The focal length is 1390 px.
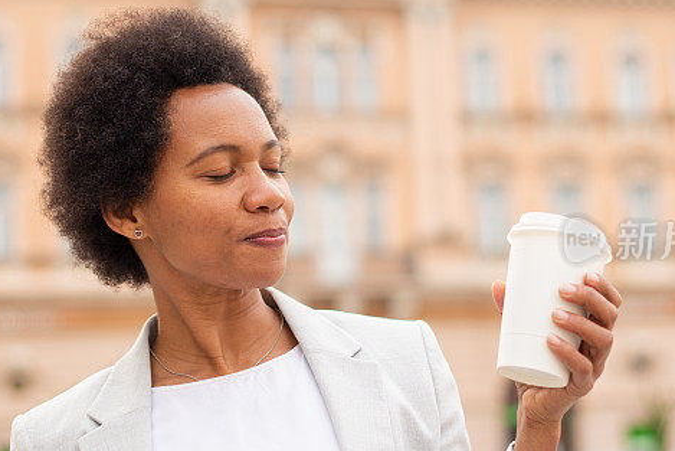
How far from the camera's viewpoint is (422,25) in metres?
31.2

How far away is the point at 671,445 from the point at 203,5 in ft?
46.5

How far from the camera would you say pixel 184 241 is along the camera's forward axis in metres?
2.36

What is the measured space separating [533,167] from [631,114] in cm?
273

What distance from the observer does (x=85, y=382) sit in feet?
8.28

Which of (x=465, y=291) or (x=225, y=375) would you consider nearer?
(x=225, y=375)

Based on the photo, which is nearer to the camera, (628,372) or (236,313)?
(236,313)

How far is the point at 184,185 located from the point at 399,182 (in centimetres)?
2875

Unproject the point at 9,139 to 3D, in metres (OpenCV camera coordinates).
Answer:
(-6.86, -1.81, 28.98)

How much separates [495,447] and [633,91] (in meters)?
9.12

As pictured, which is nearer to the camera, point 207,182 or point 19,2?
point 207,182

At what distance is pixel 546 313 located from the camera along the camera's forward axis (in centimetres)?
193

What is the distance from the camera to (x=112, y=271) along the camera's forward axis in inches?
108

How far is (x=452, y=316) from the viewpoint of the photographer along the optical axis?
30280 millimetres

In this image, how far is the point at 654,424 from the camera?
3097 centimetres

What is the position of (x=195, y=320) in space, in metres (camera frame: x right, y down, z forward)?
(-0.25, 0.17, 2.44)

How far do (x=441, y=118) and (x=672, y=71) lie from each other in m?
5.96

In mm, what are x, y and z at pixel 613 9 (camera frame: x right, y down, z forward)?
(6451, -5041, 32703)

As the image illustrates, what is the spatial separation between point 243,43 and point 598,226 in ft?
3.29

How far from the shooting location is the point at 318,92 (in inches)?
1215

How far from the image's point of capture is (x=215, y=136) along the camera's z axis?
2.35 m
